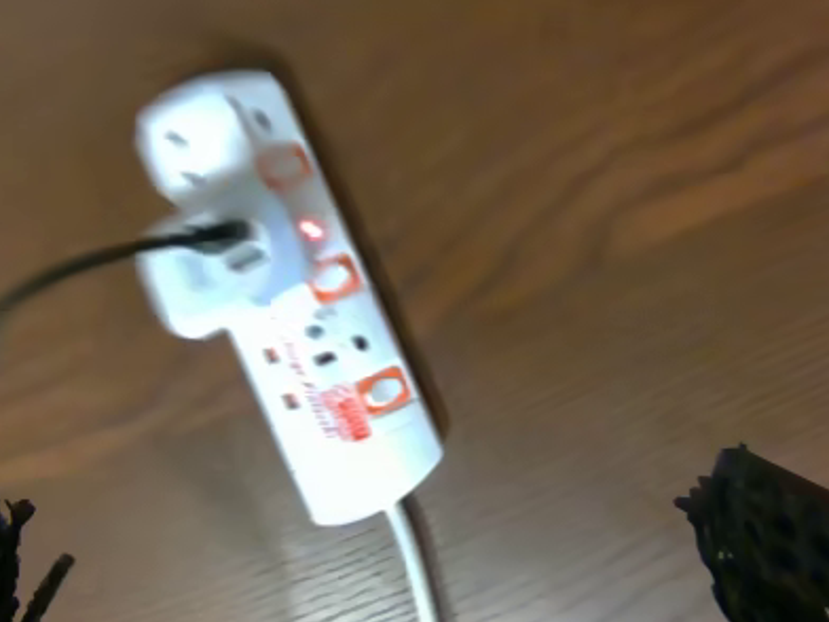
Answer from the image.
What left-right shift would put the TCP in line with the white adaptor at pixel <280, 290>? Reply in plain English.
The lateral move that lines the hand up with the white adaptor at pixel <280, 290> is 0.023 m to the left.
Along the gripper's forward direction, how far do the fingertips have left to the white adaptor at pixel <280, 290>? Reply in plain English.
The along-axis distance from the fingertips to the white adaptor at pixel <280, 290> works out to 0.183 m.
